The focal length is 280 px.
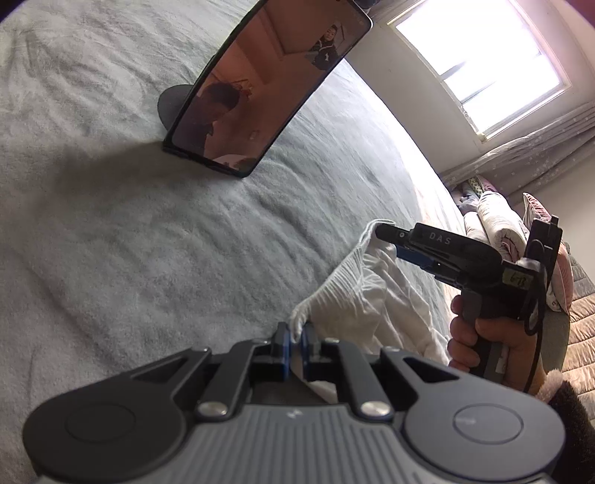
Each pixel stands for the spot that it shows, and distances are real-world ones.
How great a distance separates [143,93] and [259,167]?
0.122 meters

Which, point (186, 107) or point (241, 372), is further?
point (186, 107)

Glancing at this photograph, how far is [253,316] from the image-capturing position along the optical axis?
0.522 feet

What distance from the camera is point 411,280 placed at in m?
0.363

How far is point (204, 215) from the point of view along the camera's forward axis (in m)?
0.166

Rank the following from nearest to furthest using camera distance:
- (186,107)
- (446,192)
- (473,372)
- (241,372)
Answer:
1. (241,372)
2. (186,107)
3. (473,372)
4. (446,192)

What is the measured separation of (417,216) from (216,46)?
1.622 ft

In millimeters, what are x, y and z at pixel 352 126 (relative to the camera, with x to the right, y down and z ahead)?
(120, -277, 510)

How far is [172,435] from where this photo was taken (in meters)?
0.048

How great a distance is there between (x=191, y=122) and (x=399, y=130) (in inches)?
46.91

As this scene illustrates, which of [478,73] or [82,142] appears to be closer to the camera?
[82,142]

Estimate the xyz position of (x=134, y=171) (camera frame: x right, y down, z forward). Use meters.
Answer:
(-0.095, -0.054, 0.140)

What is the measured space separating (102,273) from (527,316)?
0.281 meters

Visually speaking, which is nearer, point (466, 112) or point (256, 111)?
point (256, 111)

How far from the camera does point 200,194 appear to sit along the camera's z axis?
0.172 m

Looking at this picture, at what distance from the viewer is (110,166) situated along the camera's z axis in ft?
0.420

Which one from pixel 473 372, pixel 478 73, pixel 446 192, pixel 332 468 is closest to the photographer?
pixel 332 468

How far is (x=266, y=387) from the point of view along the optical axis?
14.4 cm

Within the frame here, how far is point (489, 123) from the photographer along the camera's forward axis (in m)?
1.897

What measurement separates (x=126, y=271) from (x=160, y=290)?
1.9 centimetres

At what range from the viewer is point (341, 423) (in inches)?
2.19

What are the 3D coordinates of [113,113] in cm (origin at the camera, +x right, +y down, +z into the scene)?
(-12.3, -10.2, 14.0)
